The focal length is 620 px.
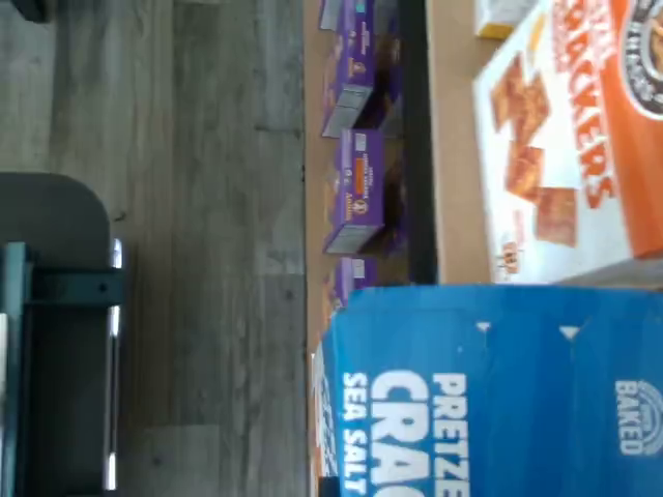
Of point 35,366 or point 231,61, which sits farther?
point 231,61

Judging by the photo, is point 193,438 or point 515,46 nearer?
point 515,46

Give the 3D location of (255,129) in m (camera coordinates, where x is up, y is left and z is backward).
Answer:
(0.232, 0.152, -1.118)

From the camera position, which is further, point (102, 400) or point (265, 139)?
point (265, 139)

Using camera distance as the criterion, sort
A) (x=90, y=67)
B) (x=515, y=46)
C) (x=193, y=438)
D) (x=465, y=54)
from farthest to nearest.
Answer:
(x=90, y=67) > (x=193, y=438) > (x=465, y=54) > (x=515, y=46)

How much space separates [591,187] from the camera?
0.268m

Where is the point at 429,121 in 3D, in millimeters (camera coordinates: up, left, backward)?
(89, -58, -404)

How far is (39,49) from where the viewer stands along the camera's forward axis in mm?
1080

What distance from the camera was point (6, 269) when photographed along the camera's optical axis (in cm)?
63.2

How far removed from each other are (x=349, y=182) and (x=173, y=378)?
43.9 cm

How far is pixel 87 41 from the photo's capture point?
1.098 metres

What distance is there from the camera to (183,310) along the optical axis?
1.033 metres

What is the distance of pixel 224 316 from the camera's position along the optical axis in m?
1.042

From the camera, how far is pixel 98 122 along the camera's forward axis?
1.072 meters

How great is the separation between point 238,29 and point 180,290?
49.3cm

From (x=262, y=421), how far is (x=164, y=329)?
22.0cm

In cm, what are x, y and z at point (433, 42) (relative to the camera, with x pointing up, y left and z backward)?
(13.8, -5.9, -39.8)

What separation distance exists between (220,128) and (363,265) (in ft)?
1.444

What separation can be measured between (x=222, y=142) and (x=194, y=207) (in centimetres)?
12.9

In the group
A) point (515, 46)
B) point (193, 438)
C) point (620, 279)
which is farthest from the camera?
point (193, 438)

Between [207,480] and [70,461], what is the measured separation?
0.353m

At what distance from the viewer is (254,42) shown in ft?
3.779

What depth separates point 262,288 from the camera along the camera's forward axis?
1063 mm
